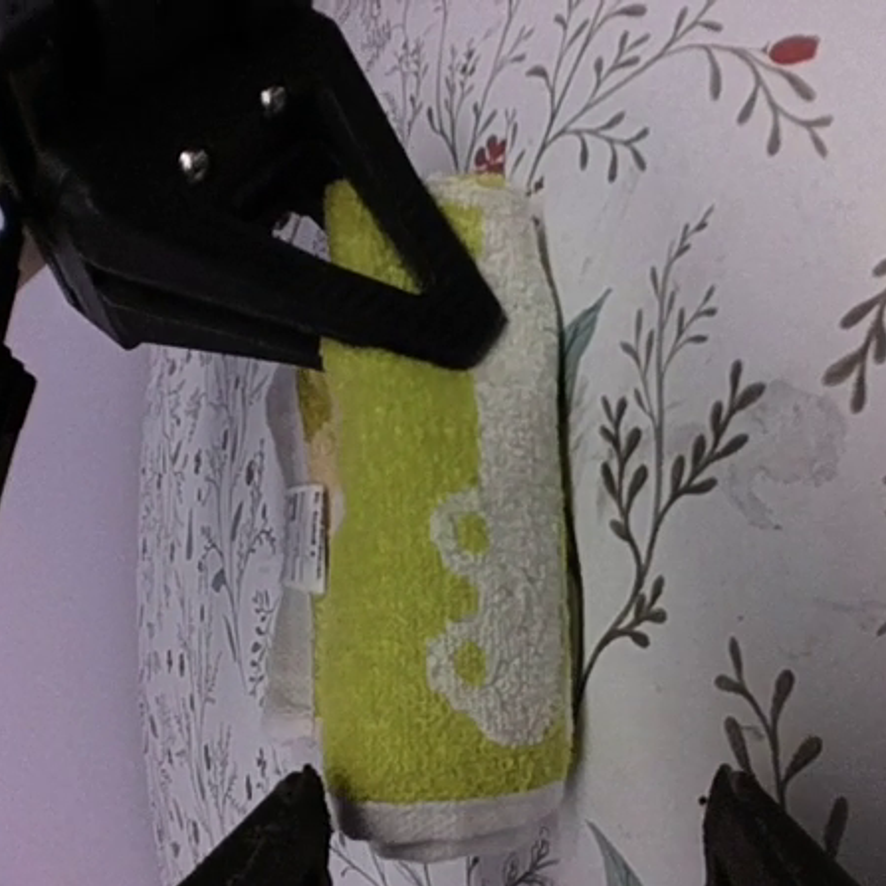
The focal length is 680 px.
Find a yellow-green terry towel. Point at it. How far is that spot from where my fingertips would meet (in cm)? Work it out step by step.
Where the fingertips would meet: at (518, 808), depth ~ 9.4 cm
Yellow-green terry towel: at (439, 664), depth ~ 10.4 cm
Forward = object depth - fingertip depth = 10.4 - 9.4 = 1.0 cm
Right of the fingertips ~ -1.3 cm
Down from the fingertips ~ -2.0 cm
Distance = sqrt(forward**2 + right**2 + down**2) = sqrt(1.0**2 + (-1.3)**2 + (-2.0)**2) = 2.6 cm
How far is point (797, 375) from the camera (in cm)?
9.8
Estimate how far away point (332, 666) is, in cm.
10.6
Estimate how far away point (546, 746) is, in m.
0.109
